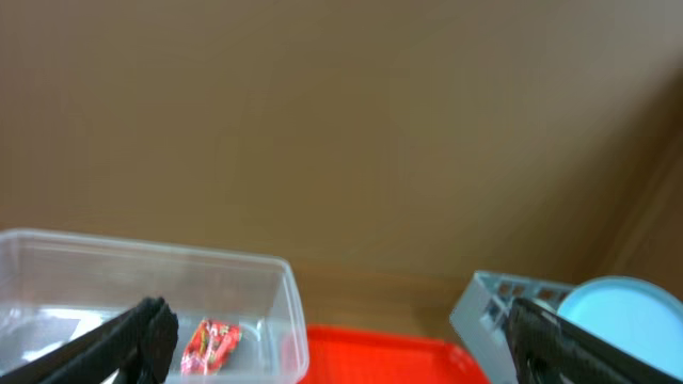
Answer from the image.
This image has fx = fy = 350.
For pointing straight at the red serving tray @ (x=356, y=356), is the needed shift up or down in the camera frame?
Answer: In the picture, down.
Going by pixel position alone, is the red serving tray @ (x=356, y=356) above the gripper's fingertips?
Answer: No.
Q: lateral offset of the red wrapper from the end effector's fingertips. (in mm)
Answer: Best guess: 155 millimeters left.
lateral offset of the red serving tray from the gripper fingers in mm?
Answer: Just about 20 millimeters right.
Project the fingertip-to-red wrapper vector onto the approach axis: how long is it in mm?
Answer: The red wrapper is 235 millimeters ahead.
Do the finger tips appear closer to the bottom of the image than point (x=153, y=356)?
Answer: No.
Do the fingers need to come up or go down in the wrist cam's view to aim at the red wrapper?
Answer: Shift down.
